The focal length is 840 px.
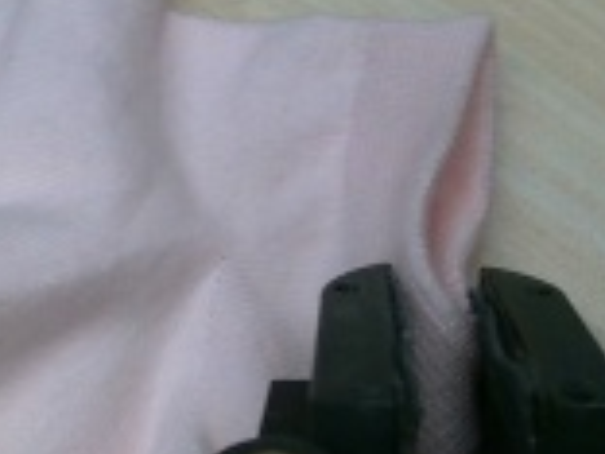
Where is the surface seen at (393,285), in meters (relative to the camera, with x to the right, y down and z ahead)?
(0.010, 0.007, 0.095)

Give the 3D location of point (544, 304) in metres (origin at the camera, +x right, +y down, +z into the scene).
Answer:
(0.026, 0.008, 0.088)

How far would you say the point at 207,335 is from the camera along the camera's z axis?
0.326 feet

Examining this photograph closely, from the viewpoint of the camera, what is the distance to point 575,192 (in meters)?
0.12

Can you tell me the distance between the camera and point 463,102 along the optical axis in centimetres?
10.7

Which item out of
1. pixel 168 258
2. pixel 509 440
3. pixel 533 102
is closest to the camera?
pixel 509 440

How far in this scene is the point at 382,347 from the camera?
8.1 centimetres

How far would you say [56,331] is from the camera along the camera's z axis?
98mm

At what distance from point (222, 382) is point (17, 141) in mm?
39

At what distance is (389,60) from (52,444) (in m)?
0.06

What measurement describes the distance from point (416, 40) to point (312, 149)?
21mm

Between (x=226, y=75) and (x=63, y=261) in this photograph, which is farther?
(x=226, y=75)

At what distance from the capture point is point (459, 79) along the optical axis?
10.8 cm

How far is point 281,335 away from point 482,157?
1.46 inches

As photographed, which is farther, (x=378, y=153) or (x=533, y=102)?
(x=533, y=102)

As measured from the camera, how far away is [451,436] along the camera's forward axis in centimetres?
8.9

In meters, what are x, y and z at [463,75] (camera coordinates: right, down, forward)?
(0.021, -0.019, 0.108)

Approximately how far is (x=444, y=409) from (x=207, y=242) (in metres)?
0.04

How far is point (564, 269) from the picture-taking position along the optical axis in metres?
0.12

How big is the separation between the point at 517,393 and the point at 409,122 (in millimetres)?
43

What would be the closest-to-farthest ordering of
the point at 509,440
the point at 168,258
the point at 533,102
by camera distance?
the point at 509,440 < the point at 168,258 < the point at 533,102

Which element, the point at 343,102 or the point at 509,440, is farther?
the point at 343,102

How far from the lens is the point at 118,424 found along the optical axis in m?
0.10
